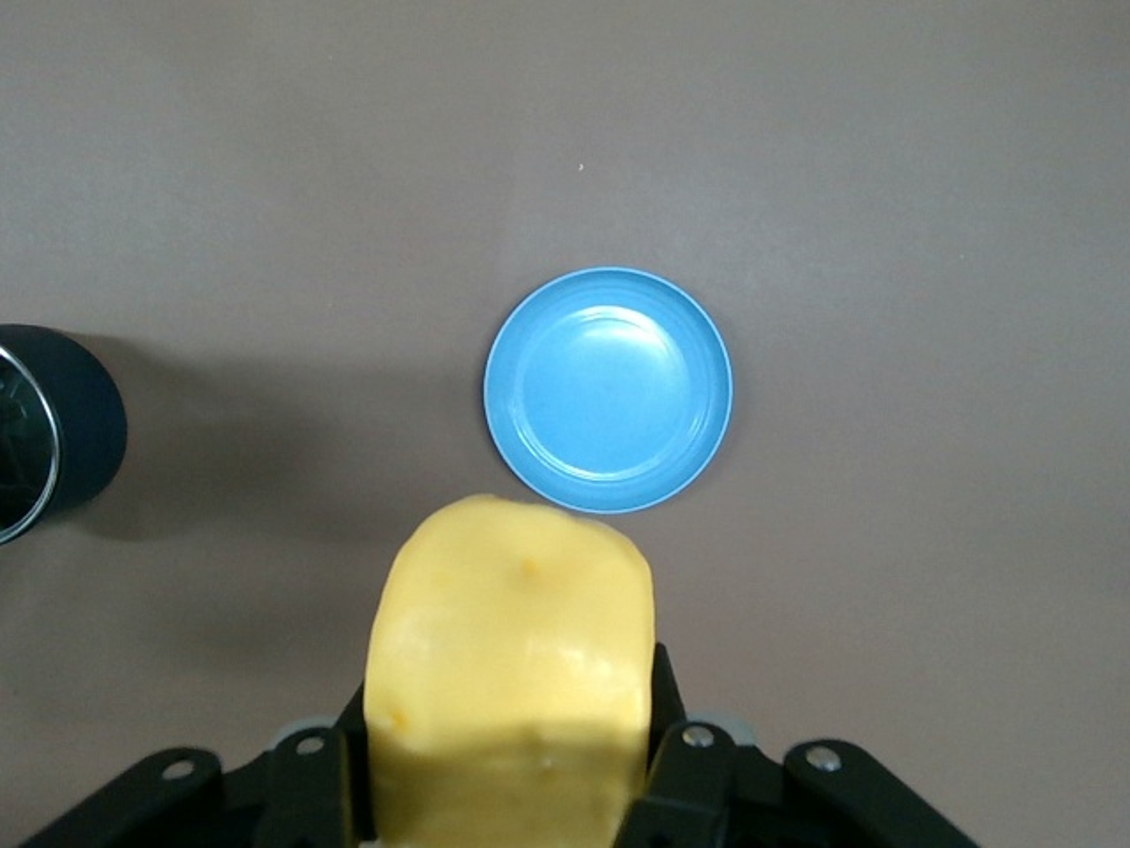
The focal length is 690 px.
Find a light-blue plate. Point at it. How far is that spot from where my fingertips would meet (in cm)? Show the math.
Where the fingertips would meet: pixel (524, 675), depth: about 16.4 cm
Light-blue plate: pixel (610, 380), depth: about 56.1 cm
Forward = object depth - fingertip depth = 56.1 - 16.4 = 39.7 cm
Right of the fingertips: about 4.4 cm
Down from the fingertips: about -9.7 cm
Straight-line distance = sqrt(forward^2 + right^2 + down^2) = sqrt(39.7^2 + 4.4^2 + (-9.7)^2) = 41.1 cm
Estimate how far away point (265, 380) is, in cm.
56.6
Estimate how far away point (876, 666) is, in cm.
60.4
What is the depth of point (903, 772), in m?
0.621
